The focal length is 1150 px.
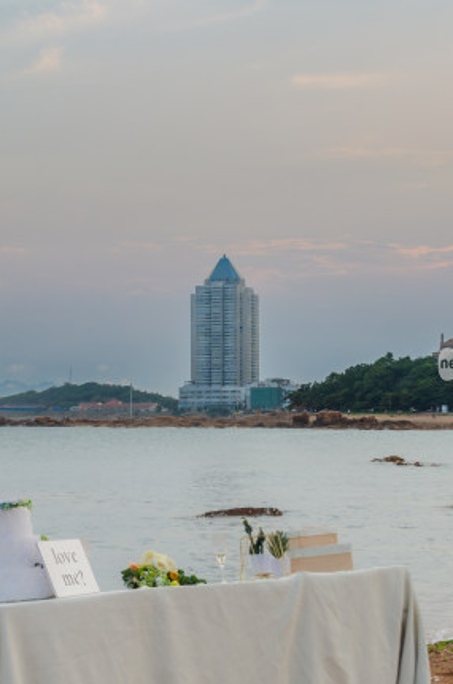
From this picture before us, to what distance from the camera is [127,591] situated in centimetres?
490

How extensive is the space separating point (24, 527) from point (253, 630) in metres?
1.15

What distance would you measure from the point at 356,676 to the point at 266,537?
0.81 metres

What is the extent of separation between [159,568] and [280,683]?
0.78 metres

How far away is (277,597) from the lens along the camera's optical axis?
5.26 m

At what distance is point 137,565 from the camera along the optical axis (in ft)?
17.4

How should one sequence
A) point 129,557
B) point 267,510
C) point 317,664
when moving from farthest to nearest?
point 267,510 > point 129,557 > point 317,664

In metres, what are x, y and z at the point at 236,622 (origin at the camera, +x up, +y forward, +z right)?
(-1.27, 5.11, 0.04)

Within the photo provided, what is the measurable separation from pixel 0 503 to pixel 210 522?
24127 millimetres

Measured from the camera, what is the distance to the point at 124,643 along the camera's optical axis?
482 centimetres

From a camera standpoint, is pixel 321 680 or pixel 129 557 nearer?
pixel 321 680

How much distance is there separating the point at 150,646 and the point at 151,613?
5.6 inches

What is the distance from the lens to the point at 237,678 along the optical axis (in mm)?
5113

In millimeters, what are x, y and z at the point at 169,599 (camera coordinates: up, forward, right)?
(-1119, 4944, -247)

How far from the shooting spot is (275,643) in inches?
206

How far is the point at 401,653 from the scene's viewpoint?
5.72 metres

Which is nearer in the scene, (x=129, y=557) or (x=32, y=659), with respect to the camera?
(x=32, y=659)

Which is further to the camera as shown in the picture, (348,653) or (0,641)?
(348,653)

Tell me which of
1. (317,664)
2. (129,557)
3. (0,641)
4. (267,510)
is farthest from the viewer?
(267,510)

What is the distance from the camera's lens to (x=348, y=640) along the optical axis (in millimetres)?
5509

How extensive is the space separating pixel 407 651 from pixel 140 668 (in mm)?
1540

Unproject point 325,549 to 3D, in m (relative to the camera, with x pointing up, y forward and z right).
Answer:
(-1.04, 5.68, 0.49)

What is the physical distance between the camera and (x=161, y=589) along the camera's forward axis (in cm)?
491
